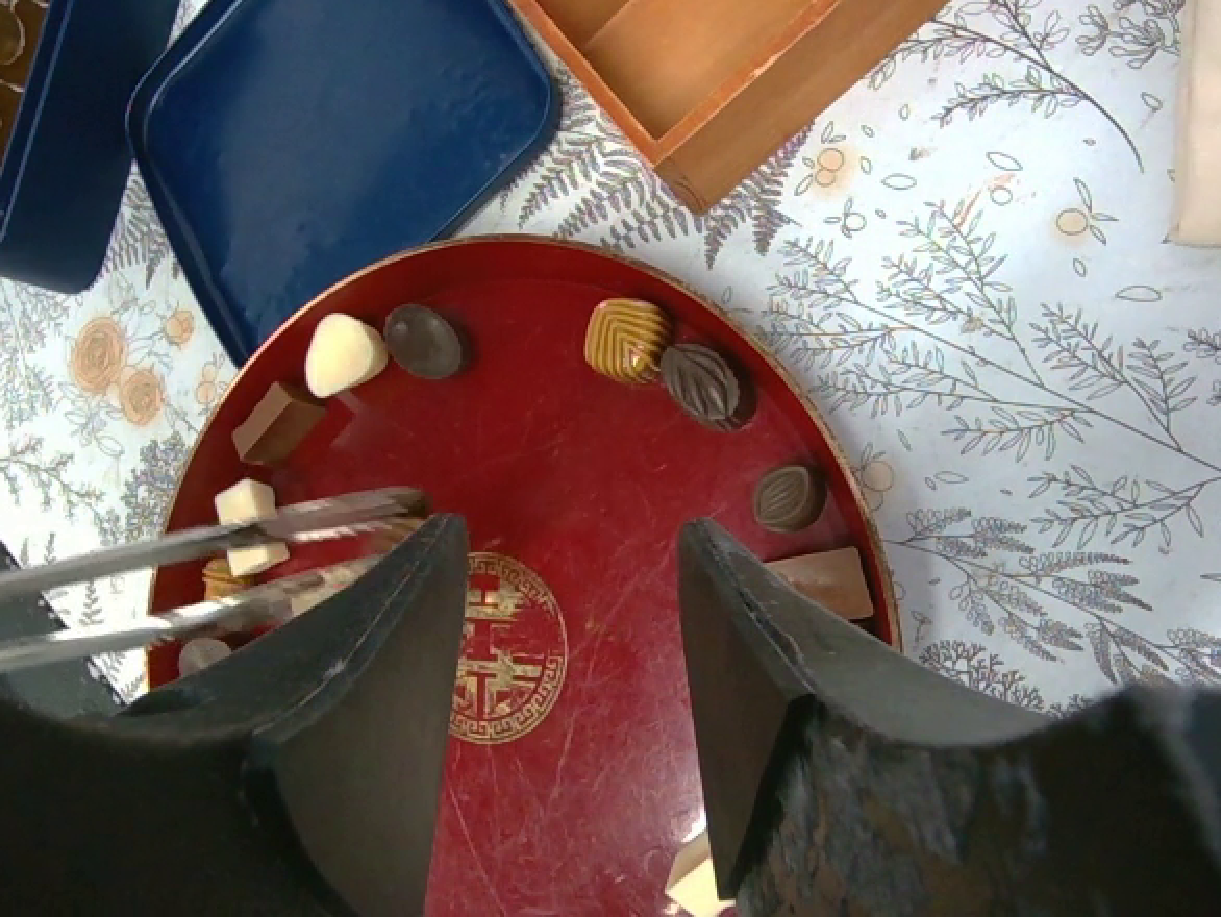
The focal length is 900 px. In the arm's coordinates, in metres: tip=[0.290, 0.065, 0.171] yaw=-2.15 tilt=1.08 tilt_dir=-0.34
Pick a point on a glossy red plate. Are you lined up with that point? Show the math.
Glossy red plate: at (563, 457)
Where the gripper would land if lowered straight down: (781, 553)
Error right in the image ≈ -0.078 m
Error up in the image ≈ 0.036 m
Image right, in the arm's axes = (cos(yaw), sin(yaw)) = (cos(-2.15), sin(-2.15)) = (-0.547, -0.837)
Image up, in the arm's axes = (-sin(yaw), cos(yaw)) = (0.837, -0.547)
Move = error right × image right + error up × image up = -0.078 × (-0.547, -0.837) + 0.036 × (0.837, -0.547) = (0.073, 0.046) m
New position = tip + move = (0.290, 0.065) + (0.073, 0.046) = (0.363, 0.111) m
Length of the move = √(0.073² + 0.046²) = 0.086 m
Lined up (within 0.02 m)? 0.086 ≥ 0.02, so no
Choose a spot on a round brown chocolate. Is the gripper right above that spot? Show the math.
Round brown chocolate: at (421, 338)
Where the gripper would land if lowered straight down: (781, 553)
Error right in the image ≈ -0.129 m
Error up in the image ≈ 0.083 m
Image right, in the arm's axes = (cos(yaw), sin(yaw)) = (cos(-2.15), sin(-2.15)) = (-0.547, -0.837)
Image up, in the arm's axes = (-sin(yaw), cos(yaw)) = (0.837, -0.547)
Move = error right × image right + error up × image up = -0.129 × (-0.547, -0.837) + 0.083 × (0.837, -0.547) = (0.140, 0.063) m
New position = tip + move = (0.290, 0.065) + (0.140, 0.063) = (0.430, 0.128) m
Length of the move = √(0.140² + 0.063²) = 0.154 m
Lined up (within 0.02 m)? 0.154 ≥ 0.02, so no
